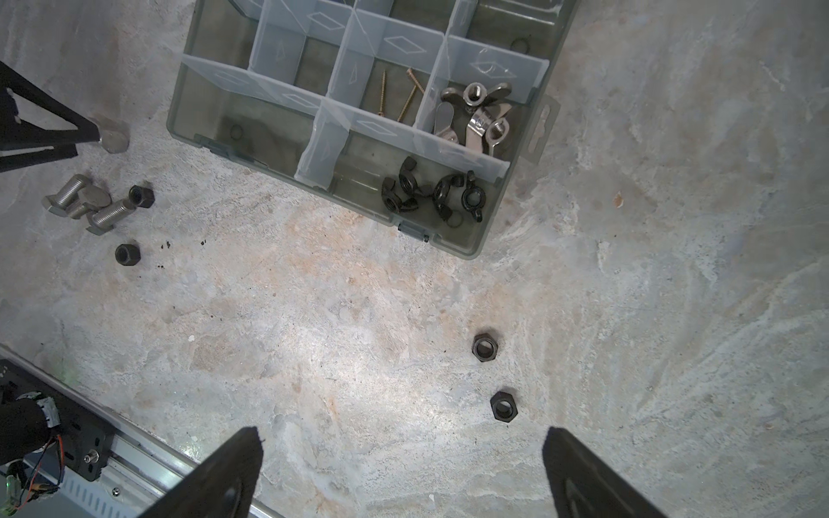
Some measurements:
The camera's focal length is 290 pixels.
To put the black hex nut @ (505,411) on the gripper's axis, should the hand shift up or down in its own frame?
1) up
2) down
2
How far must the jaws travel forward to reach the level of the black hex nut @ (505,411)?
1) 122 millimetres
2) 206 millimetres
1
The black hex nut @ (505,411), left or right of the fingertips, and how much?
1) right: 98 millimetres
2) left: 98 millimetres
1
